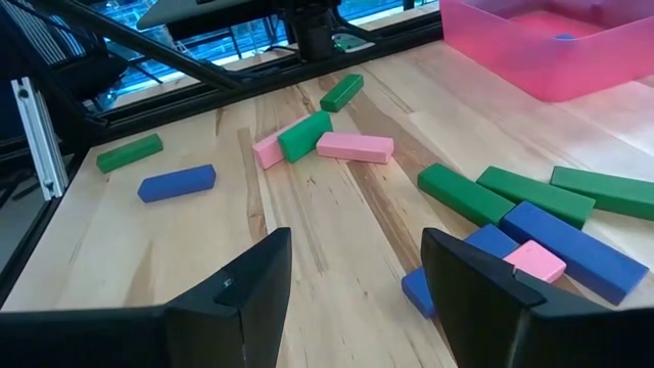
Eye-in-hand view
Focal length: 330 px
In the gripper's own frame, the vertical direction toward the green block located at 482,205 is down.
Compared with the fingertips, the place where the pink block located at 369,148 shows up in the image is higher.
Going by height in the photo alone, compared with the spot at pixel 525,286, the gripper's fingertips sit higher.
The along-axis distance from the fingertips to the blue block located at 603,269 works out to 6.3 centimetres.
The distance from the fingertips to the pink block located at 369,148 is 21.4 centimetres.
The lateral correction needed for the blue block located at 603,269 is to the right.
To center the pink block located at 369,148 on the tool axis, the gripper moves 2.2 centimetres right and 2.4 centimetres down.
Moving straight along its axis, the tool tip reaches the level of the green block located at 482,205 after 12.3 centimetres.
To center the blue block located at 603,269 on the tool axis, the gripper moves 14.1 centimetres right and 5.5 centimetres down.
